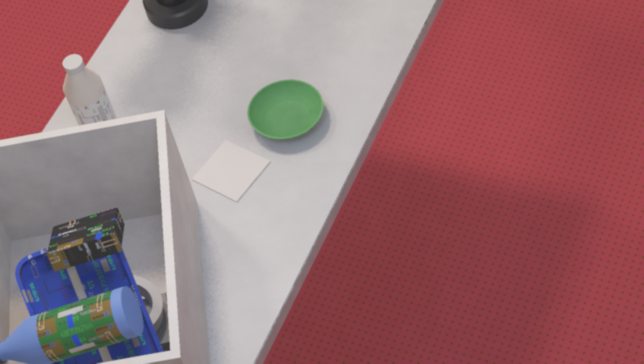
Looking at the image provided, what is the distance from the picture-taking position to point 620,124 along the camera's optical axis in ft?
9.268

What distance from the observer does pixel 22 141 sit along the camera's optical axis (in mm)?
1902

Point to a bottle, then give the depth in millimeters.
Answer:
(86,92), 2068 millimeters

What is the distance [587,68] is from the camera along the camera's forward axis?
2927 mm

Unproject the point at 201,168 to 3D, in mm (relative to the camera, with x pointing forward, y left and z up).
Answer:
(2110, 186, 21)

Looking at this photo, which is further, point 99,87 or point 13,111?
point 13,111

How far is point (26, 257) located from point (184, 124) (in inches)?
16.09

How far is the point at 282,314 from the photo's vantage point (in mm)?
1945

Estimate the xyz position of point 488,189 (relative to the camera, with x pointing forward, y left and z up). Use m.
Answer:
(2.772, -0.338, -0.016)

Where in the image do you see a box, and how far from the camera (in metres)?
(86, 239), 1.792 metres

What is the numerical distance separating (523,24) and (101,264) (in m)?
1.446

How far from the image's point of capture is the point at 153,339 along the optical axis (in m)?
1.865

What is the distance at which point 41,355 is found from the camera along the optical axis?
178.1 cm

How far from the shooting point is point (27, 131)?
3042 mm

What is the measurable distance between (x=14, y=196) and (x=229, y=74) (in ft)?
1.394

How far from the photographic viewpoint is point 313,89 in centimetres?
214.3

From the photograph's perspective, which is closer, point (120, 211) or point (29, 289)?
point (29, 289)

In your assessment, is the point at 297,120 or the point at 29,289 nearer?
the point at 29,289

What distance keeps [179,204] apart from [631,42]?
4.649ft
